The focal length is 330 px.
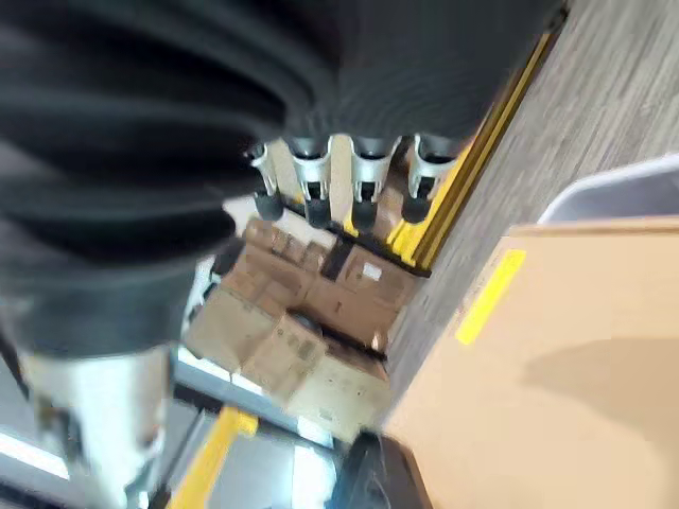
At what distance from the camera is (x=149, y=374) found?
0.14 metres

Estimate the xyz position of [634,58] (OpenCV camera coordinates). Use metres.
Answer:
(1.040, -0.709, 1.105)

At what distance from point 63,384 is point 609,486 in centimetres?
26.0

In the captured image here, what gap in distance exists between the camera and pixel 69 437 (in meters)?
0.15

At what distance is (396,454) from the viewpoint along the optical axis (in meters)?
0.33

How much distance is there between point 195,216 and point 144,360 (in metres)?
0.07

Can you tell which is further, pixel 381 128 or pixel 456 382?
pixel 456 382

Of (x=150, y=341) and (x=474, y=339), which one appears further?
(x=474, y=339)

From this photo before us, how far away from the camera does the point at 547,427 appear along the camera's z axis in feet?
0.73

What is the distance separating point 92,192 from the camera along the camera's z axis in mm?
67

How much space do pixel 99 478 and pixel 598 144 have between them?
144.8 centimetres

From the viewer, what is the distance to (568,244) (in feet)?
0.98

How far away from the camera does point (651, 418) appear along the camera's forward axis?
0.562 feet

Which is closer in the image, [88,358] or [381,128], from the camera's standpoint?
[381,128]

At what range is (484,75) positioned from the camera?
7.7 cm

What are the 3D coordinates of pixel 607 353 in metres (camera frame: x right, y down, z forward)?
(0.179, 0.052, 0.212)

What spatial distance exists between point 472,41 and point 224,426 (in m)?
0.77

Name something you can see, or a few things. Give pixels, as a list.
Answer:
- cardboard (573, 349)
